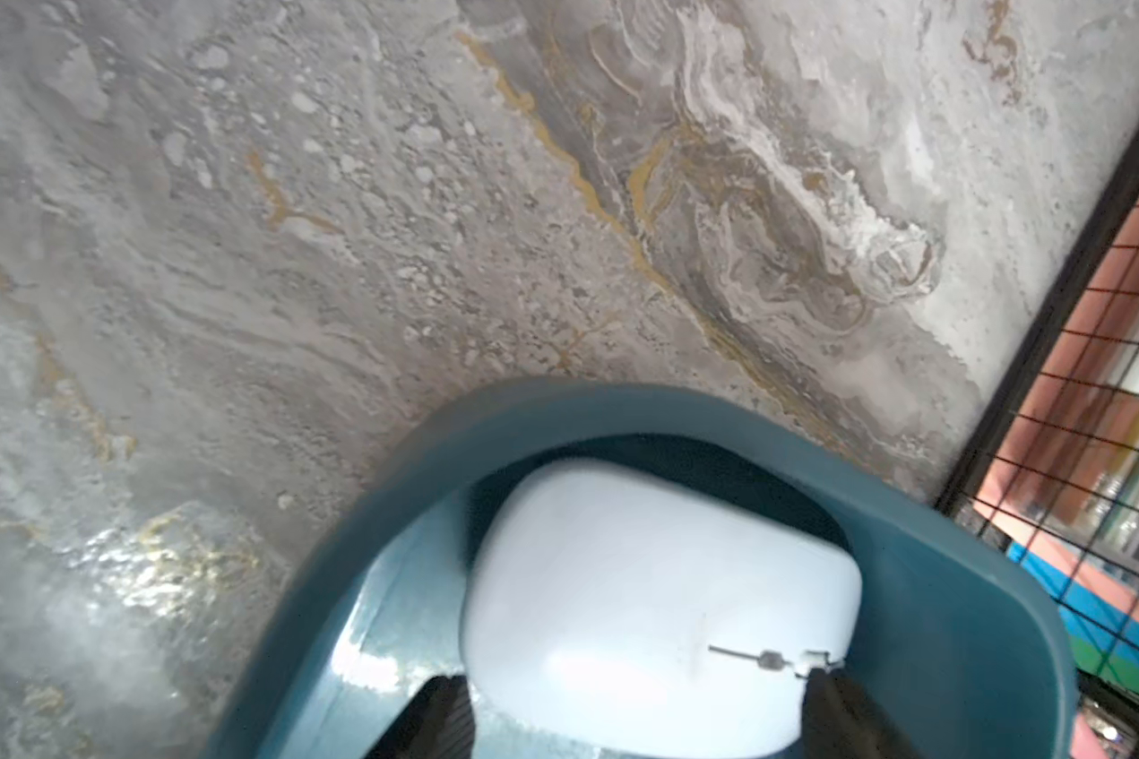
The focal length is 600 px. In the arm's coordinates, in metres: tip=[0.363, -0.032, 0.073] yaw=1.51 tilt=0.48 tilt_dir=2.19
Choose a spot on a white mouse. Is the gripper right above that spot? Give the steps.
White mouse: pixel (658, 621)
Going straight down, the gripper lands at: (573, 574)
Offset right in the image ≈ 0.018 m
Offset up in the image ≈ -0.013 m
Image right, in the arm's axes = (cos(yaw), sin(yaw)) = (cos(1.51), sin(1.51)) = (0.061, 0.998)
Image up, in the arm's axes = (-sin(yaw), cos(yaw)) = (-0.998, 0.061)
Move = offset right · image right + offset up · image up = 0.018 · (0.061, 0.998) + (-0.013) · (-0.998, 0.061) = (0.014, 0.017) m
New position = tip + move = (0.363, -0.032) + (0.014, 0.017) = (0.377, -0.015) m
Length of the move = √(0.014² + 0.017²) = 0.022 m
Lined up (within 0.02 m)? 0.022 ≥ 0.02, so no
